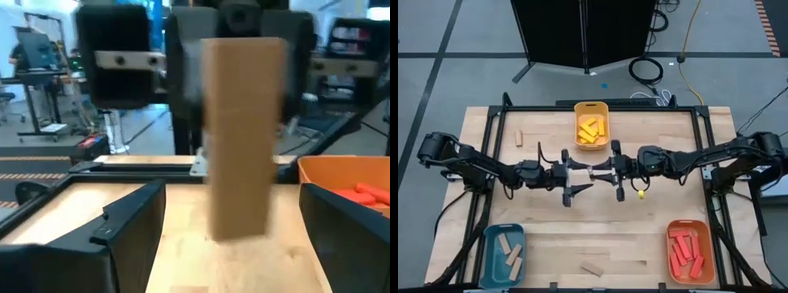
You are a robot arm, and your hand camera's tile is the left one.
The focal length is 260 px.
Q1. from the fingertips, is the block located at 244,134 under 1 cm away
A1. No

